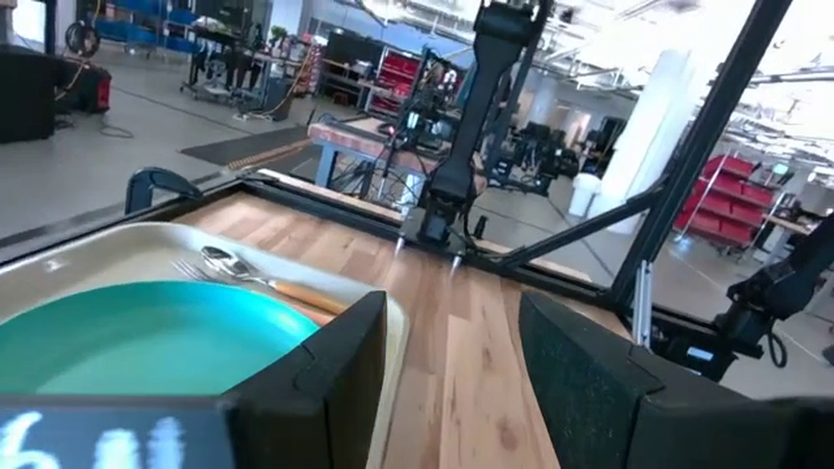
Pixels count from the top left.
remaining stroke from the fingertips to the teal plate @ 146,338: 21 cm
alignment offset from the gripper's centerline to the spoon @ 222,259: left 24 cm; down 13 cm
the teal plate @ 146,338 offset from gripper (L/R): left 24 cm
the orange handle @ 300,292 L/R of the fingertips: left
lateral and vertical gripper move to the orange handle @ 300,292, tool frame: left 15 cm; down 17 cm
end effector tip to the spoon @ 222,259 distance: 44 cm
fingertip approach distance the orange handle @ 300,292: 35 cm
